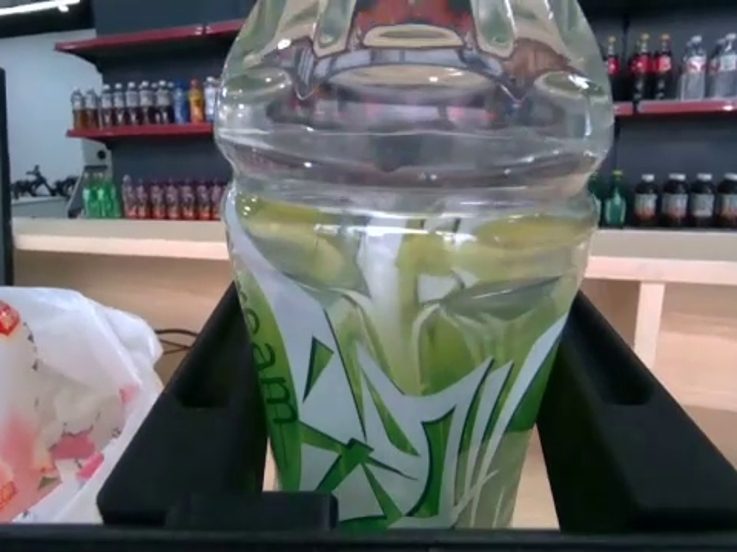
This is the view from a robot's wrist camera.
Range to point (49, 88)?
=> around 2.84 m
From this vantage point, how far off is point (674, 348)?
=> around 0.51 m
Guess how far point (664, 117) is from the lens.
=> around 1.73 m
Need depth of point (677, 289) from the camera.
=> around 0.50 m
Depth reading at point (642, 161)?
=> around 1.81 m
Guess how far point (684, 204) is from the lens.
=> around 1.67 m
